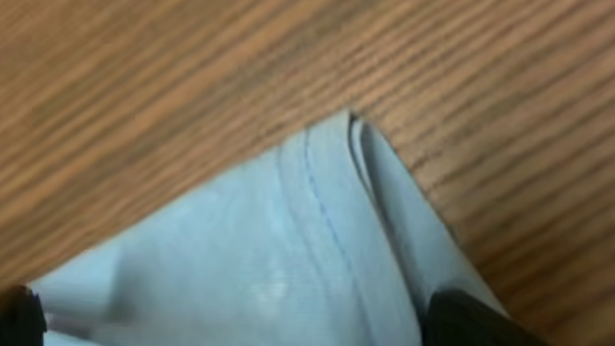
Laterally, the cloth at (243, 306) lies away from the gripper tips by 0.2 cm to the right.
